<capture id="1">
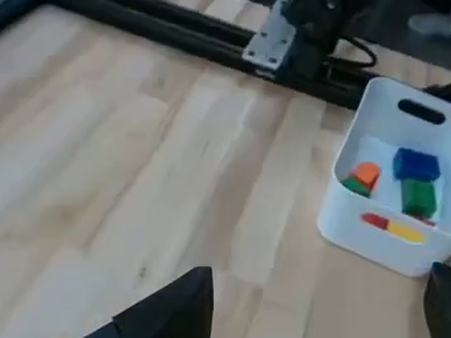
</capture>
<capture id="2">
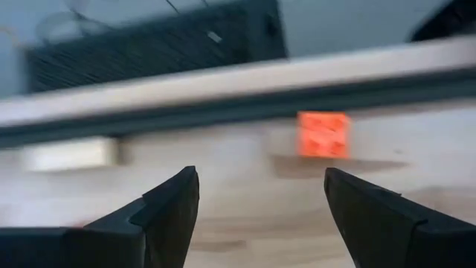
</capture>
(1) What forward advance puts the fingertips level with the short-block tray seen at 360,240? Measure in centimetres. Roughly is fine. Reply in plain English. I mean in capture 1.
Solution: 28 centimeters along the approach axis.
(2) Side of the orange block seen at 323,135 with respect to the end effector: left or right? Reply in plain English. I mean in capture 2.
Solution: Should be right.
